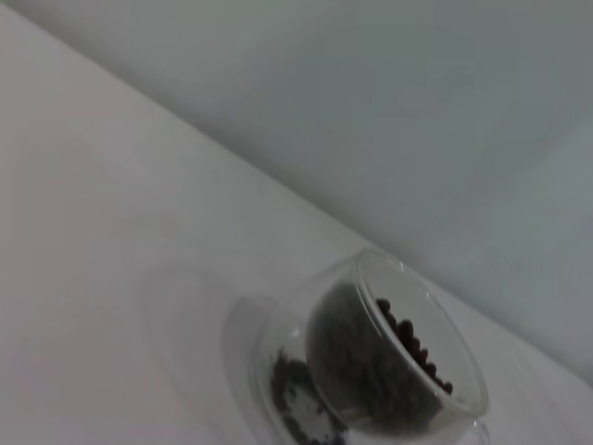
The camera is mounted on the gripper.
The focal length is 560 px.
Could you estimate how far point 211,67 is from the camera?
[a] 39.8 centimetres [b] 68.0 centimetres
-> [a]
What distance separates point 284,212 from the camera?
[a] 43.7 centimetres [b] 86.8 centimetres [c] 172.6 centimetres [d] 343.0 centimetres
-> [a]
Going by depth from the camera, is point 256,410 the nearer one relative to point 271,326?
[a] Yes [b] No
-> [a]
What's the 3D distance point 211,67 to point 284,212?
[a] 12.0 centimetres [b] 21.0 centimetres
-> [a]
